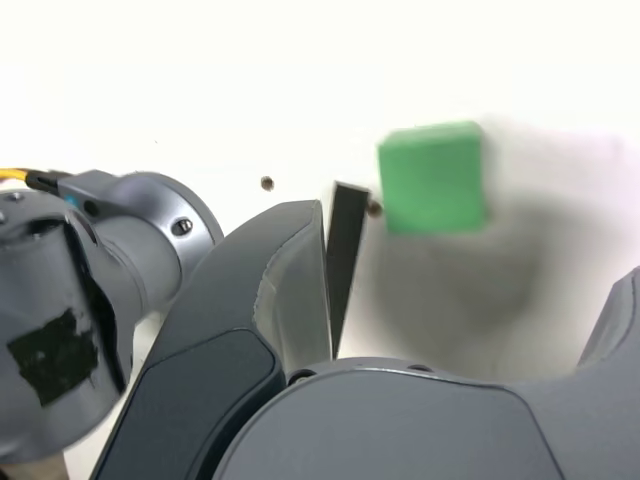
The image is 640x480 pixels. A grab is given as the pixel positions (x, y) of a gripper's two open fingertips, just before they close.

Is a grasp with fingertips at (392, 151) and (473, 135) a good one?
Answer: No

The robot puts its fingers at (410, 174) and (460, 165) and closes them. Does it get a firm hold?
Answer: No

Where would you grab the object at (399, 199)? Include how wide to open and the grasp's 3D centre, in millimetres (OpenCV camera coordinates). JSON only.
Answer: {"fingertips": [[370, 176], [507, 162]], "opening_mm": 63, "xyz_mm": [56, -34, 185]}

